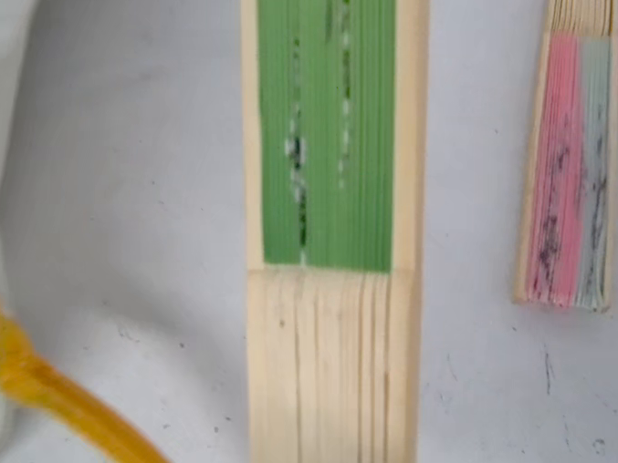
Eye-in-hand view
What's the depth to the point at [152, 202] (m)? No need to be exact.
approx. 0.27 metres

What's the depth to the point at [221, 327] (m)? No need to be exact.
approx. 0.25 metres

What's the depth to the point at [155, 39] (m)? No need to be exact.
approx. 0.30 metres

What's the depth to the point at [606, 184] (m)? No need to be exact.
approx. 0.23 metres

What's the depth to the point at [584, 67] (m)? No need to be exact.
approx. 0.25 metres

What's the depth to the point at [358, 125] (m)? No need to be exact.
approx. 0.08 metres

Can you tell how far the point at [548, 336] is from the camera (m)? No need to be exact.
approx. 0.22 metres

how far apart the point at [606, 184] and the point at [358, 125]
(Unit: m) No need to be exact.
approx. 0.18 metres

